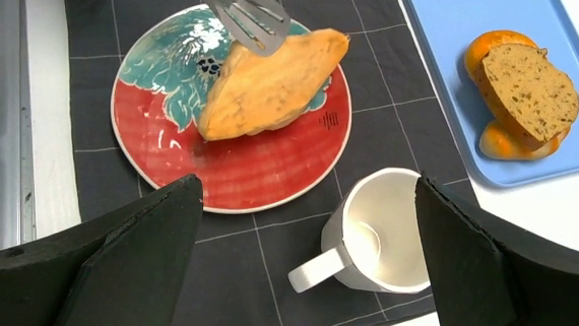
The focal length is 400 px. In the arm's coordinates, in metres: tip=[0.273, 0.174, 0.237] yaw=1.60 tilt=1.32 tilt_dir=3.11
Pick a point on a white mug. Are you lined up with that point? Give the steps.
White mug: pixel (371, 247)
Spot straight below the gripper: (258, 260)
Error right in the image ≈ 0.098 m
Error up in the image ≈ 0.013 m
Image right, in the arm's axes = (cos(yaw), sin(yaw)) = (cos(1.60), sin(1.60)) = (-0.029, 1.000)
Image up, in the arm's axes = (-sin(yaw), cos(yaw)) = (-1.000, -0.029)
Move = error right × image right + error up × image up = 0.098 × (-0.029, 1.000) + 0.013 × (-1.000, -0.029) = (-0.016, 0.098) m
New position = tip + move = (0.273, 0.174) + (-0.016, 0.098) = (0.257, 0.272) m
Length of the move = √((-0.016)² + 0.098²) = 0.099 m
Lined up (within 0.02 m)? 0.099 ≥ 0.02, so no
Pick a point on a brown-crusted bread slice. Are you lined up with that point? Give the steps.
Brown-crusted bread slice: pixel (531, 96)
Spot straight below the gripper: (258, 260)
Error right in the image ≈ 0.258 m
Error up in the image ≈ 0.161 m
Image right, in the arm's axes = (cos(yaw), sin(yaw)) = (cos(1.60), sin(1.60)) = (-0.029, 1.000)
Image up, in the arm's axes = (-sin(yaw), cos(yaw)) = (-1.000, -0.029)
Move = error right × image right + error up × image up = 0.258 × (-0.029, 1.000) + 0.161 × (-1.000, -0.029) = (-0.168, 0.253) m
New position = tip + move = (0.273, 0.174) + (-0.168, 0.253) = (0.105, 0.427) m
Length of the move = √((-0.168)² + 0.253²) = 0.304 m
Lined up (within 0.02 m)? 0.304 ≥ 0.02, so no
